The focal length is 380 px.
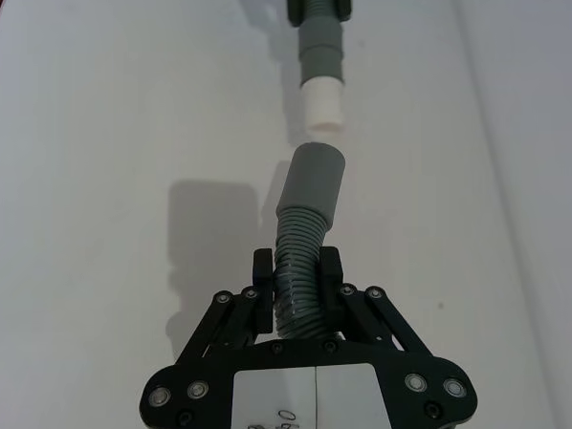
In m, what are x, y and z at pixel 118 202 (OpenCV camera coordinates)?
(-0.079, -0.006, 0.176)

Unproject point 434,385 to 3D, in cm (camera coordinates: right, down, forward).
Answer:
(4.2, 4.8, 10.4)

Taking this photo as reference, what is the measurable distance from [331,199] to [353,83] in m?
0.131

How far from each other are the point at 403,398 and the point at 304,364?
0.028 m

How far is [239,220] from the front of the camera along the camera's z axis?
199 millimetres

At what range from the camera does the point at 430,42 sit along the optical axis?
330 millimetres

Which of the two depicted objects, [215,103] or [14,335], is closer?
[14,335]

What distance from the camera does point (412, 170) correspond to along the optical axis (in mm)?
269

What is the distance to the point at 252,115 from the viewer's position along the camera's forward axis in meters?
0.223

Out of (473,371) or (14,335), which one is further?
(473,371)

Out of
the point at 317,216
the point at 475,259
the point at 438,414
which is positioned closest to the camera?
the point at 438,414

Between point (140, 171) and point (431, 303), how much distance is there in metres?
0.191

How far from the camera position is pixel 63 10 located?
19.4 cm

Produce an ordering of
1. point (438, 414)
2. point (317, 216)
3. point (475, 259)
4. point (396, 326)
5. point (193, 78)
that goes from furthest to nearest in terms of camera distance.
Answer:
1. point (475, 259)
2. point (193, 78)
3. point (317, 216)
4. point (396, 326)
5. point (438, 414)

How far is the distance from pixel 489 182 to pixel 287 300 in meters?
0.230

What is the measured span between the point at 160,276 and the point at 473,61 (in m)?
0.340

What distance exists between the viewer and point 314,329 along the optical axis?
0.493 feet

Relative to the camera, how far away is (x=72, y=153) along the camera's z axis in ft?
0.573

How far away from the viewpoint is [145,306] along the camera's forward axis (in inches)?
6.55

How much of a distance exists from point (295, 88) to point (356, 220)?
9.4 cm

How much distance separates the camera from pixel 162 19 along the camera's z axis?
21.7 cm

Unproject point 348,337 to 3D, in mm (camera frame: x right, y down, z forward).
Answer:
(24, 48, 146)

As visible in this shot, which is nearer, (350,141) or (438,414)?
(438,414)
